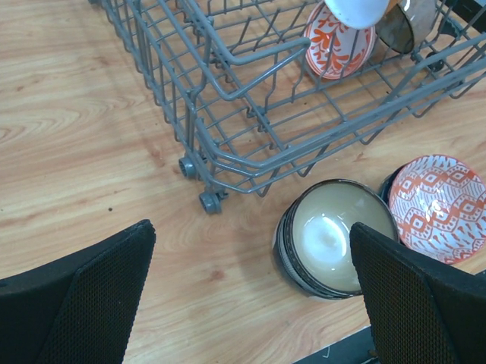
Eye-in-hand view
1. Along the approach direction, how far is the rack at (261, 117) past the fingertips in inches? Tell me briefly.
Approximately 10.4 in.
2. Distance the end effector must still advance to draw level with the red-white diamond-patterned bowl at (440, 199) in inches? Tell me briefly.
Estimated 6.3 in.
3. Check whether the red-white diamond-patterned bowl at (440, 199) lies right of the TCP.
Yes
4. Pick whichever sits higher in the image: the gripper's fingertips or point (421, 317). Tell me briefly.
In the image, the gripper's fingertips appear higher than point (421, 317).
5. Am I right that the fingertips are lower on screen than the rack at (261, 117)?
Yes.
